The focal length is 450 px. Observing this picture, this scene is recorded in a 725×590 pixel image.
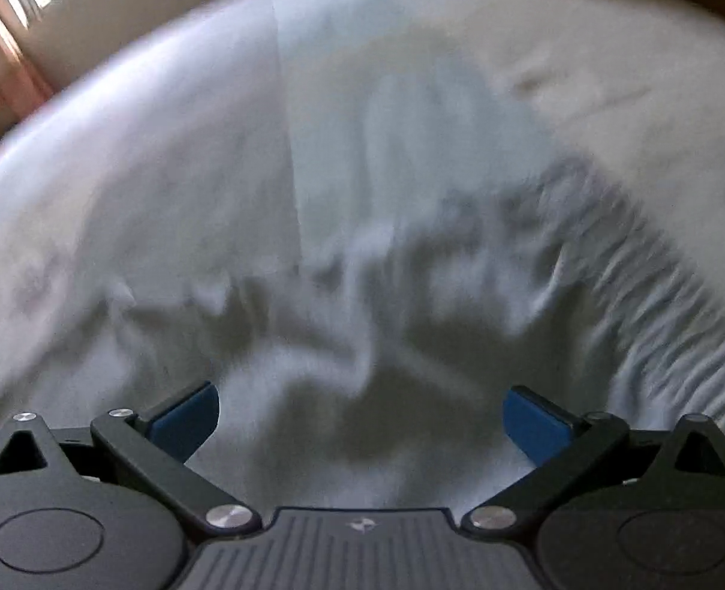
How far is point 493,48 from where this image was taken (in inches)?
13.65

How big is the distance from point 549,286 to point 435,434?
6.6 centimetres

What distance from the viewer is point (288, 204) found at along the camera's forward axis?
291 millimetres

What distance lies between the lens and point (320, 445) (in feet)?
0.55

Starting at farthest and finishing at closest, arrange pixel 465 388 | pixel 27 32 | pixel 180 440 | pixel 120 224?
pixel 27 32
pixel 120 224
pixel 465 388
pixel 180 440

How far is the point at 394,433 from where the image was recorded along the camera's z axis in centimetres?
15.7

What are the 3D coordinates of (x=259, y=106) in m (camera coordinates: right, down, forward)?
(-0.104, -0.189, 0.415)

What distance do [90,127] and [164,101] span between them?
0.24m

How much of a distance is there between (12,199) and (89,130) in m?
0.20

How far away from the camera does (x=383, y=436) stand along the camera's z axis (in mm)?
158

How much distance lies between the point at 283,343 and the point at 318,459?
2.30 inches

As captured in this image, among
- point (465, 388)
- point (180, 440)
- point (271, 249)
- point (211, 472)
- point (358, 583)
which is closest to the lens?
point (358, 583)

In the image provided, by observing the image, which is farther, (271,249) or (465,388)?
(271,249)

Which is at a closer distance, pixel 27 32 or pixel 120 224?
pixel 120 224

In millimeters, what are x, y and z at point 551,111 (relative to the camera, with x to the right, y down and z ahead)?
(128, -124, 265)

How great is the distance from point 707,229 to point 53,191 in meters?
0.73

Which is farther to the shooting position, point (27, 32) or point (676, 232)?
point (27, 32)

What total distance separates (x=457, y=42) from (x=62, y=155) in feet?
2.25

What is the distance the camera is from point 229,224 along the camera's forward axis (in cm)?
30.0

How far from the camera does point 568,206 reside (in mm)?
157

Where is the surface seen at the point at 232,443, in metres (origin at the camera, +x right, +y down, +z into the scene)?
(-0.057, 0.066, 0.183)

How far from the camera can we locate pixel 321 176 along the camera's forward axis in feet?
0.98

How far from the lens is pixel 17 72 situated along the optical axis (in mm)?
1672
